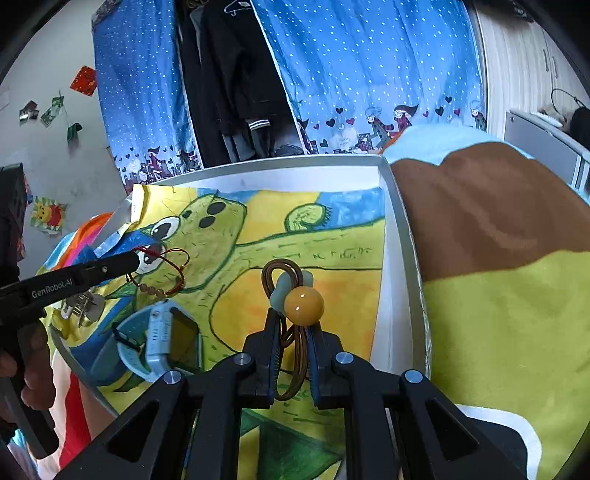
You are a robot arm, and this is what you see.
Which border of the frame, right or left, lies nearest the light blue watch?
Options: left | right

left

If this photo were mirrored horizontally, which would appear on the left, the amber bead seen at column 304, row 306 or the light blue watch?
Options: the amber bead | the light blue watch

the amber bead

